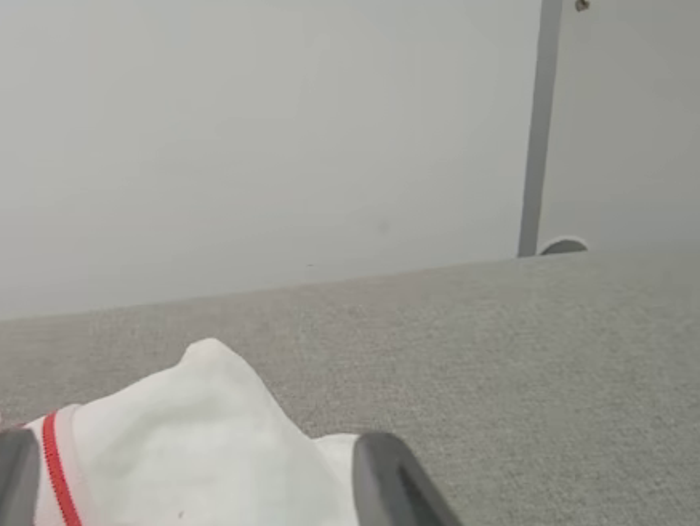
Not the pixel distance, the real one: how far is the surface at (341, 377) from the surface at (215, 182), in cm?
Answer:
Somewhere around 23.7 cm.
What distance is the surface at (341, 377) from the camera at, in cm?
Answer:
30.9 cm from the camera.
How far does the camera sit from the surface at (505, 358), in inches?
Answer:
It's roughly 12.7 in from the lens.
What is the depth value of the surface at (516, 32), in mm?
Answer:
About 514 mm.
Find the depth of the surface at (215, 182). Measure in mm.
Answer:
It's 508 mm away.
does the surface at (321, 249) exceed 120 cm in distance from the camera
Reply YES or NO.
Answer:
NO
